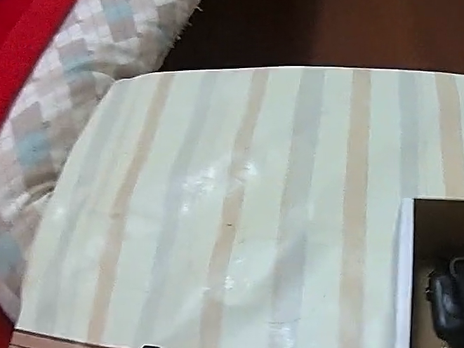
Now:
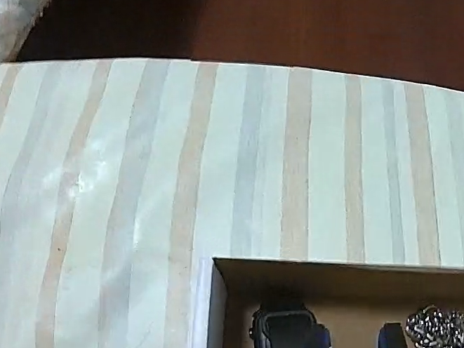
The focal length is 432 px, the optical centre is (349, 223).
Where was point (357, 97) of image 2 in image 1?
out of view
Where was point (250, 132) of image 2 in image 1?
[408, 125]
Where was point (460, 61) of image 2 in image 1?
out of view
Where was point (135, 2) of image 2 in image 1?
[245, 44]
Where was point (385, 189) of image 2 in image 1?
out of view
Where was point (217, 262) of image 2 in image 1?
[417, 203]
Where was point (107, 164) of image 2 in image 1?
[276, 152]
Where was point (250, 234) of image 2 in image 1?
hidden
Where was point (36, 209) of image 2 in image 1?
[204, 191]
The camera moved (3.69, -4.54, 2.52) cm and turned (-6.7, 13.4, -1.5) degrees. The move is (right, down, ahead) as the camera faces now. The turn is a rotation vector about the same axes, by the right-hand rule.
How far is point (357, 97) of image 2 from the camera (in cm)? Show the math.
Same point in image 1: out of view, so can't triangulate
Estimated depth ≈ 28.2 cm
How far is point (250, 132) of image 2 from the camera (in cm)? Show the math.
Same point in image 1: (408, 125)
Lens distortion: small
Without the rotation = (408, 125) rotated by (6.7, -13.4, 1.5) degrees = (310, 71)
Disparity in y = 71 - 132 = -61 px
Pixels from centre = 71 - 223 = -152 px
Depth = (focal length · move down - pixels from centre · move ahead) / disparity = (432 · (-4.54) - (-152) · 2.52) / (-61) = (-1961.28 - (-383.04)) / (-61) = -1578.24 / (-61) = 25.9 cm
